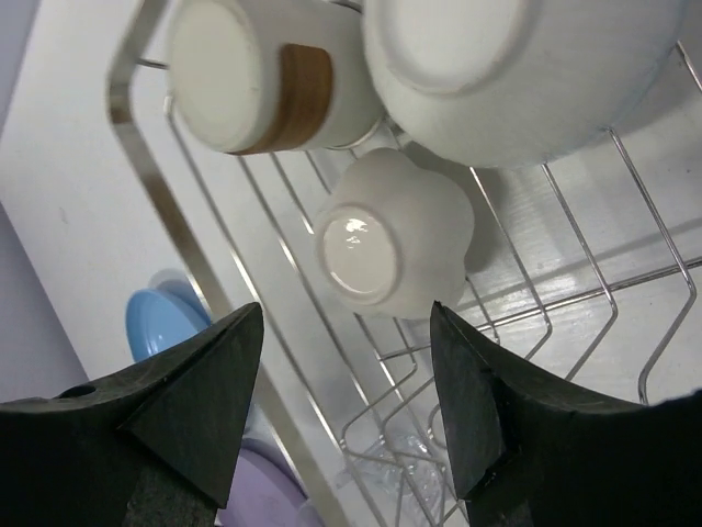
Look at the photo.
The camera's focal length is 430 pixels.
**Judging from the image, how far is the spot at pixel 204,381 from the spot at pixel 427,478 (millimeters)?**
That's roughly 292 millimeters.

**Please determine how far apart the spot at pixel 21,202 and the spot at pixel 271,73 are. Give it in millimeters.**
Roughly 757 millimeters.

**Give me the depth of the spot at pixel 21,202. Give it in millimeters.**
710 millimeters, roughly.

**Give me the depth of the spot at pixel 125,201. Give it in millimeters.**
Roughly 492 millimeters from the viewpoint.

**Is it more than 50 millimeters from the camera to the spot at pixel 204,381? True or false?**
true

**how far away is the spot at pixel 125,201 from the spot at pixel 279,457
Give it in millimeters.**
roughly 335 millimeters

